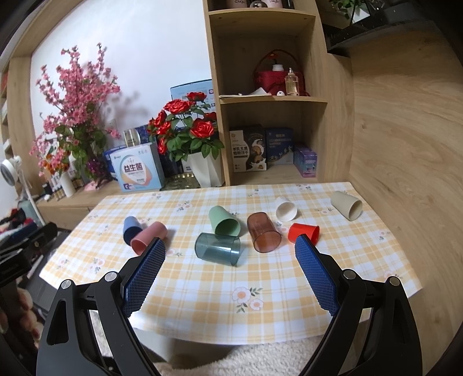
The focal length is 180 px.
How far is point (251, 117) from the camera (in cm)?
90.7
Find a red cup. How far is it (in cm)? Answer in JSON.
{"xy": [312, 231], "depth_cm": 37.3}
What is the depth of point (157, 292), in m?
0.333
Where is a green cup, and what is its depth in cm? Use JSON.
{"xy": [220, 219], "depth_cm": 44.2}
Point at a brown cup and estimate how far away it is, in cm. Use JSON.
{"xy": [266, 237], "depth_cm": 39.8}
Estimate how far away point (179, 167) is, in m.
0.991
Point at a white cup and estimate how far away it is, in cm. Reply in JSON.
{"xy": [286, 210], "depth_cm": 51.6}
